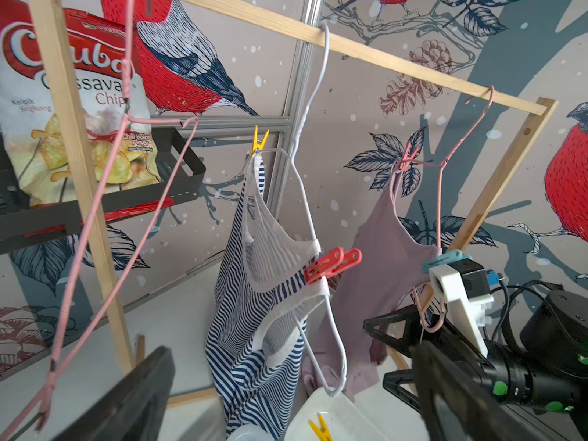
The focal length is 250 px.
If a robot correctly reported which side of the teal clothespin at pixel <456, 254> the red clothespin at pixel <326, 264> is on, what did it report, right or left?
Left.
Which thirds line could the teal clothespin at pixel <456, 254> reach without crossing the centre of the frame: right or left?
Right.
